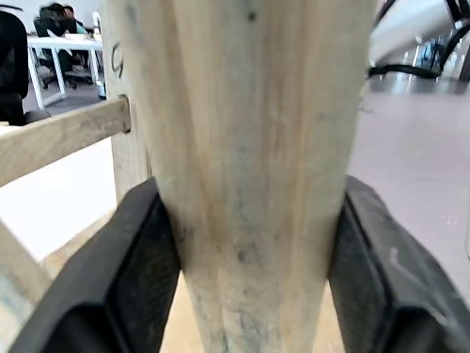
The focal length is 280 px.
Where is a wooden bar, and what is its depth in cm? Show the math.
Pixel: (11, 155)
Endpoints: (38, 122), (54, 161)
Size in pixels = √((54 − 38)² + (161 − 122)²) = 42 px
Physical size ≈ 2.2 cm
Depth = focal length × physical size ÷ size in pixels = 280 × 2.2 ÷ 42 = 14.7 cm
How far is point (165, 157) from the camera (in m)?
0.064
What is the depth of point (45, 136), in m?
0.153
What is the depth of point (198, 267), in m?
0.079
